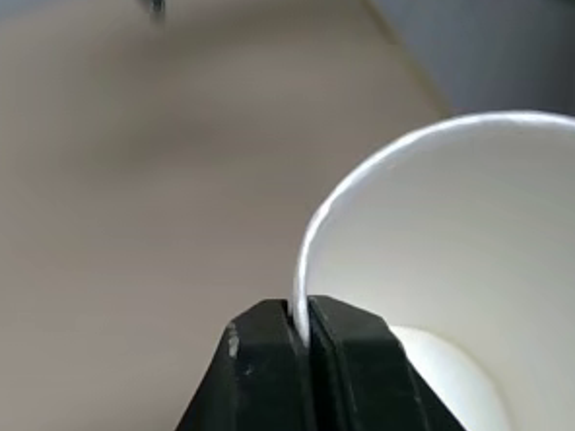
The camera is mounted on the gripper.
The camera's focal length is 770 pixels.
Query: So which is further, the spot at pixel (265,327) or the spot at pixel (496,387)?
A: the spot at pixel (265,327)
B: the spot at pixel (496,387)
Result: B: the spot at pixel (496,387)
Query: Give me the depth of the spot at pixel (473,338).
A: 15.1 cm
B: 5.1 cm
C: 8.8 cm
Result: A: 15.1 cm
Query: How far does the camera sit from the spot at pixel (261,414)?
A: 6.6 cm
B: 4.0 cm
C: 2.4 cm
Result: A: 6.6 cm
Query: Tell me the distance between the camera and the spot at pixel (302,385).
A: 3.6 cm
B: 7.1 cm
Result: B: 7.1 cm
Query: Where along the depth axis is the spot at pixel (294,338), counting from the camera?
A: 3.8 cm
B: 8.0 cm
Result: B: 8.0 cm
Query: Range to the spot at pixel (395,364)?
A: 1.9 cm
B: 14.5 cm
C: 3.7 cm
D: 7.3 cm
Result: D: 7.3 cm
